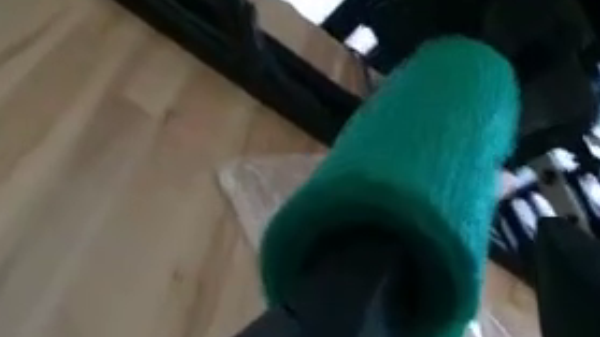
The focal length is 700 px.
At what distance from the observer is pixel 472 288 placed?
9.0 centimetres

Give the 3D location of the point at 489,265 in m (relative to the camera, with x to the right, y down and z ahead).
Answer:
(0.194, 0.099, 0.696)

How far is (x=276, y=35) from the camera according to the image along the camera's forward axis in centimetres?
69.4

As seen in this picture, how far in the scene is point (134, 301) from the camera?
0.43 metres

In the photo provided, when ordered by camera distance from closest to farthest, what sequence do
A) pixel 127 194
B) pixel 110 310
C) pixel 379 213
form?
pixel 379 213 < pixel 110 310 < pixel 127 194

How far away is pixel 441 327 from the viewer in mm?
92

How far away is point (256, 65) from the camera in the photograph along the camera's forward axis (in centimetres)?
60.7

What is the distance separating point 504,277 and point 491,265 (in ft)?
0.06

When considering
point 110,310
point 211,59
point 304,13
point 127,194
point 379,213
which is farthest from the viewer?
point 304,13

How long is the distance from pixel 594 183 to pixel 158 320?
10.82 inches

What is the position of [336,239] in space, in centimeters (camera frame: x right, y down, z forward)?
(0.5, 0.9, 9.3)

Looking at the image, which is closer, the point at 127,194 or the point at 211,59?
the point at 127,194

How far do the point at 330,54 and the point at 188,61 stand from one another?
0.626 ft

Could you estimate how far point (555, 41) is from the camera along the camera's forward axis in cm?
21.2

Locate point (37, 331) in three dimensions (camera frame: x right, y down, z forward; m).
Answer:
(-0.130, 0.082, 0.383)

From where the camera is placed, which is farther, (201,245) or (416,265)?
(201,245)

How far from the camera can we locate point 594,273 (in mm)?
79

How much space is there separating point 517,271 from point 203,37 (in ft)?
1.30

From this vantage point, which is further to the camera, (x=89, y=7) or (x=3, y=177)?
(x=89, y=7)

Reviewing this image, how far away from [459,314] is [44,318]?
1.114 ft

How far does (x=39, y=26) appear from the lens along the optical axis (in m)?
0.52

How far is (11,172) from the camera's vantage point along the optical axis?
0.43m

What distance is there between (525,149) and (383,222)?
0.16 m
